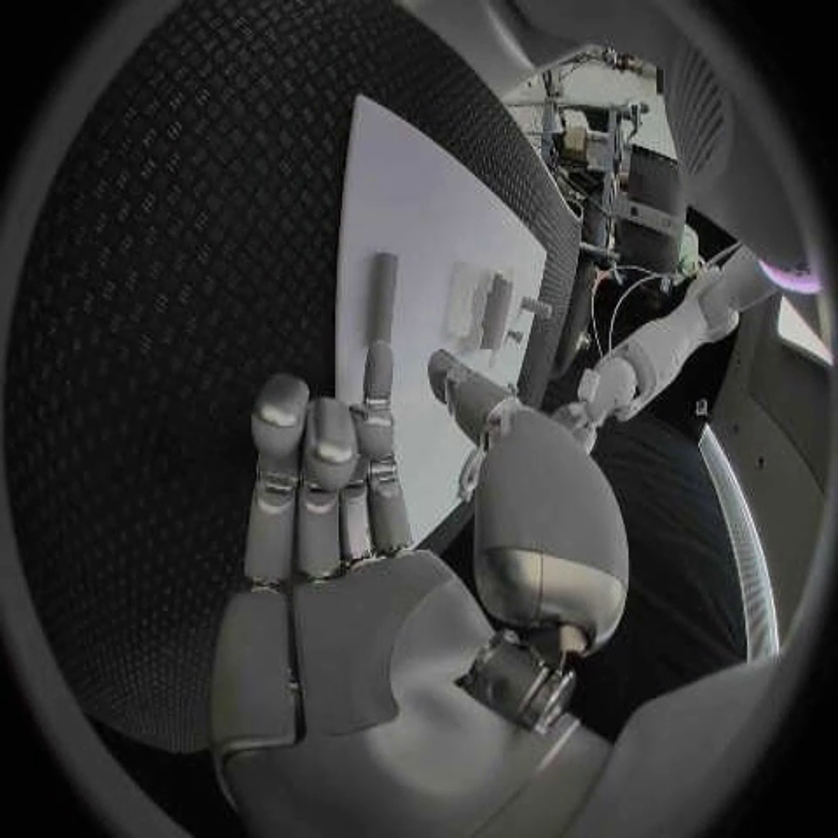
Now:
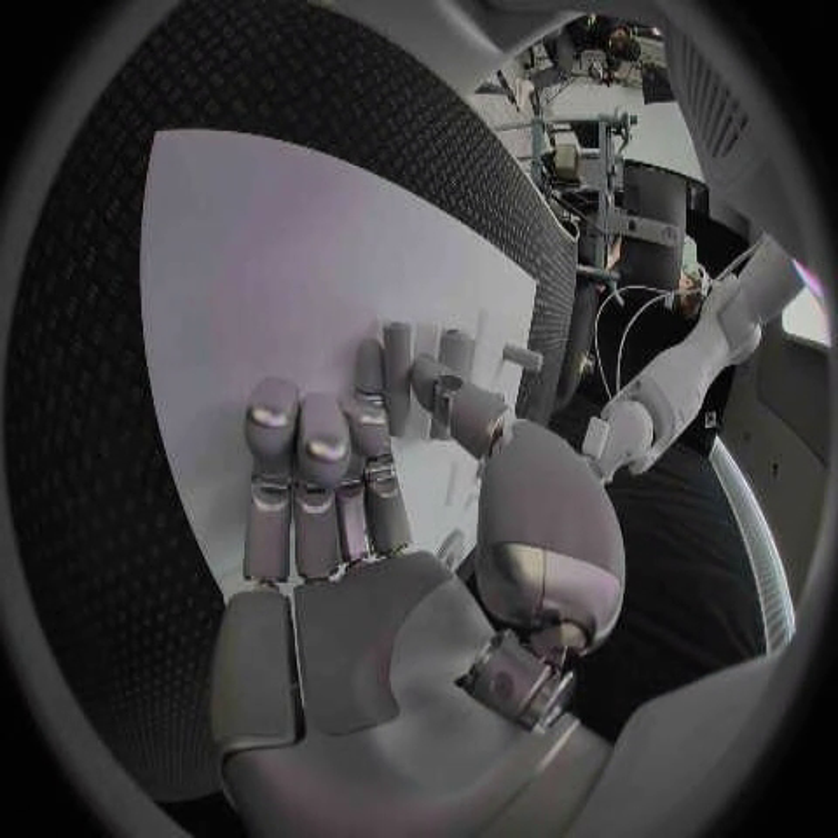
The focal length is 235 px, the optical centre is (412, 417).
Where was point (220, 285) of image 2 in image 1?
[380, 211]
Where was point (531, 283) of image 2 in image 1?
[541, 250]
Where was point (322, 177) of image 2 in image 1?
[433, 161]
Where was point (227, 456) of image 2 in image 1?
[364, 326]
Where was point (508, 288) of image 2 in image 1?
[520, 251]
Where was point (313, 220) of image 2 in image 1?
[428, 188]
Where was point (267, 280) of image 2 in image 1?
[404, 217]
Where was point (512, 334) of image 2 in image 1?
[525, 289]
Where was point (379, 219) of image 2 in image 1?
[458, 194]
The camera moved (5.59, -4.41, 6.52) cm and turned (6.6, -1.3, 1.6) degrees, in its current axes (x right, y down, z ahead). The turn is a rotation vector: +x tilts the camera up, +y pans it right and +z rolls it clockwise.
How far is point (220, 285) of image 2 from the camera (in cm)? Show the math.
Same point in image 1: (380, 211)
Lens distortion: too large to triangulate
Depth ~ 6.8 cm
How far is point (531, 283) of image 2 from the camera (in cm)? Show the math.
Same point in image 1: (541, 250)
Lens distortion: too large to triangulate
Depth ~ 27.1 cm
